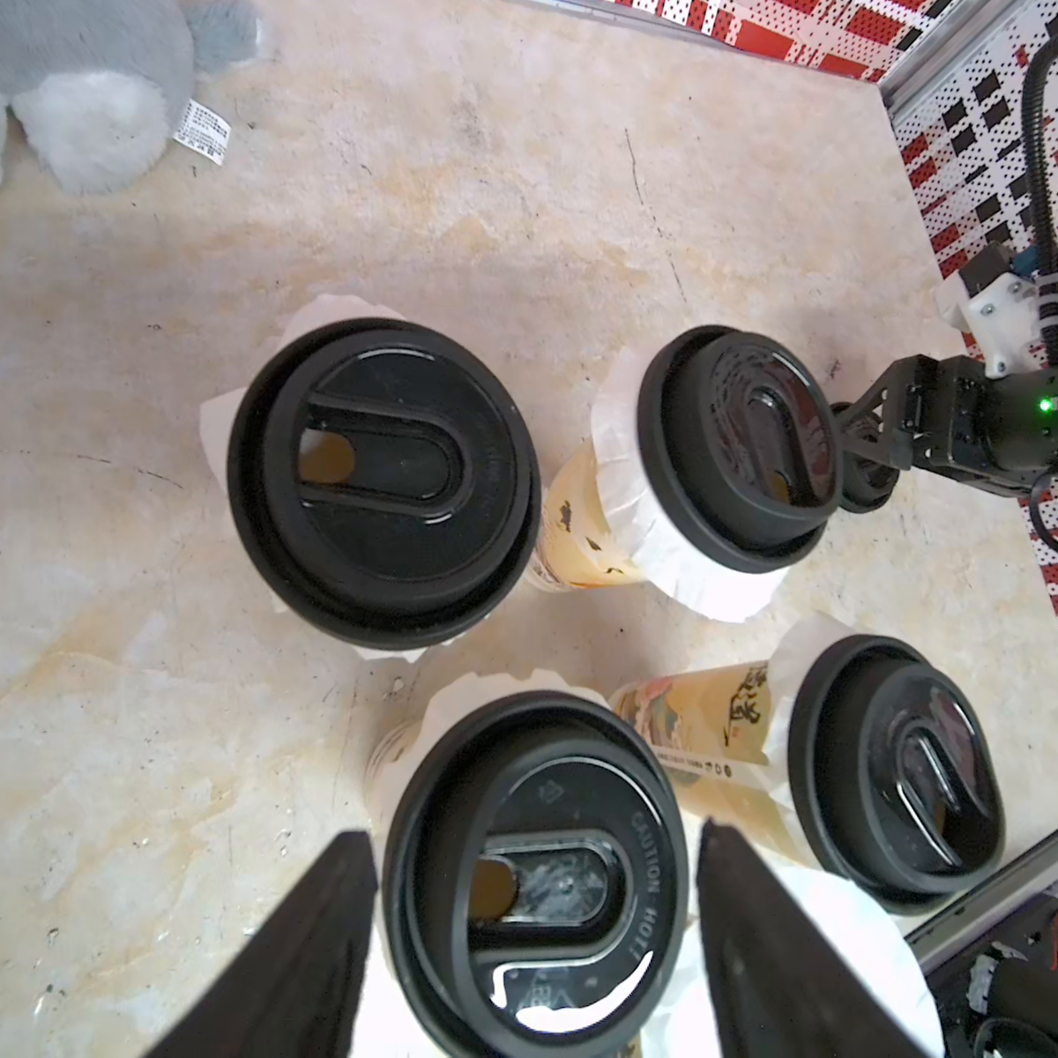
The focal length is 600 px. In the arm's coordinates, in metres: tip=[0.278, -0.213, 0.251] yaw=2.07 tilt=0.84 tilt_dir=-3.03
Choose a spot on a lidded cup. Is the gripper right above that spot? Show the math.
Lidded cup: at (540, 923)
Where the gripper would land: (441, 807)
Gap right in the picture ≈ 0.025 m
Gap up in the picture ≈ -0.026 m
Picture right, in the arm's axes = (cos(yaw), sin(yaw)) = (cos(2.07), sin(2.07)) = (-0.479, 0.878)
Picture up, in the arm's axes = (-sin(yaw), cos(yaw)) = (-0.878, -0.479)
Move = gap right · picture right + gap up · picture up = 0.025 · (-0.479, 0.878) + (-0.026) · (-0.878, -0.479) = (0.011, 0.034) m
Goal = tip + move = (0.278, -0.213) + (0.011, 0.034) = (0.289, -0.179) m
Length of the move = √(0.011² + 0.034²) = 0.036 m
Lined up (within 0.02 m)? 0.036 ≥ 0.02, so no
